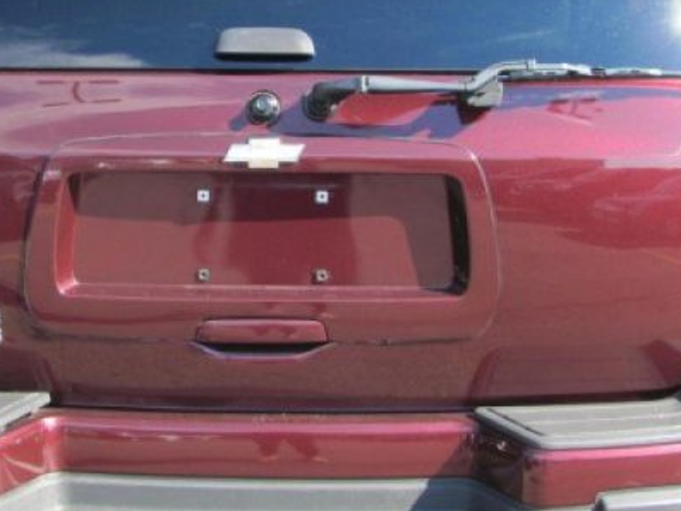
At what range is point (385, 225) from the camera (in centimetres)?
239

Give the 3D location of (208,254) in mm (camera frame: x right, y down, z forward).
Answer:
(-251, -2, 2380)

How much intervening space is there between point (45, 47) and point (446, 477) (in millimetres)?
1135

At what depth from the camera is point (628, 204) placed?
2411 mm

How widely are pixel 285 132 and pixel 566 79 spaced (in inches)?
21.4

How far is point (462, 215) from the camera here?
2384 mm

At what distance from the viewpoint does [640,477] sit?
2385 mm

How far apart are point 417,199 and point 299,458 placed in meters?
0.55

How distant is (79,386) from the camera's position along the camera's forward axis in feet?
8.00

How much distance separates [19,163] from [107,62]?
25cm

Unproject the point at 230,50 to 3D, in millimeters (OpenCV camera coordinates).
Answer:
(-205, -384, 2336)

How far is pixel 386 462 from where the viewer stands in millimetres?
2453

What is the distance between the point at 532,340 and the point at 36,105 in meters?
1.05

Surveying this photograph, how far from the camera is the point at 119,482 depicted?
2.42 meters

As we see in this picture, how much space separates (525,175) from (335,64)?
412 millimetres

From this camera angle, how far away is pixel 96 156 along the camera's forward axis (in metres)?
2.31

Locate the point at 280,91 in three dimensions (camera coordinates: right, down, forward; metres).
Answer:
(-0.11, -0.31, 2.34)

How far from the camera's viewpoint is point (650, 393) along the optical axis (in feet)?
8.32
